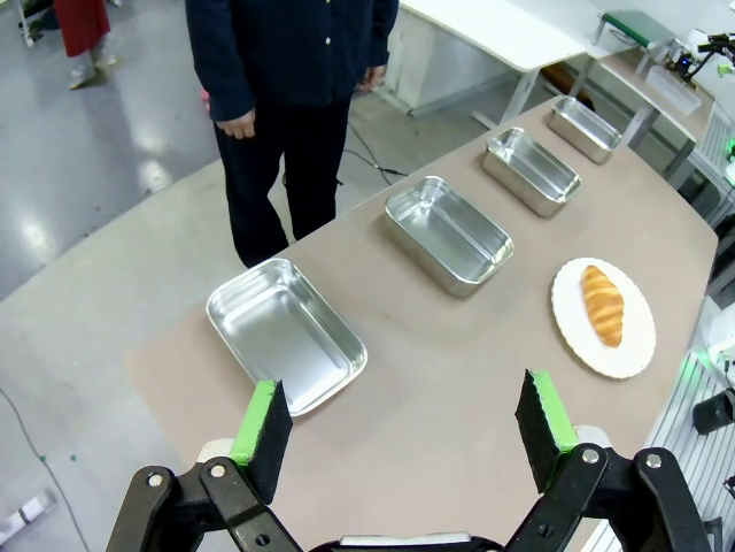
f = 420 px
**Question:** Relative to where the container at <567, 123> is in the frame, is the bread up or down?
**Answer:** down

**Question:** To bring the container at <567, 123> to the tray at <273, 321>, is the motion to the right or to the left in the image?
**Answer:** left

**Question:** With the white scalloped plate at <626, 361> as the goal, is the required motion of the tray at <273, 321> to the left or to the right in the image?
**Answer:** right

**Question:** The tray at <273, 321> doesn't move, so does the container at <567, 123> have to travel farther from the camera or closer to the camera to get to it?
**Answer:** closer

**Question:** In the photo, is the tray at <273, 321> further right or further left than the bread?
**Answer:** left

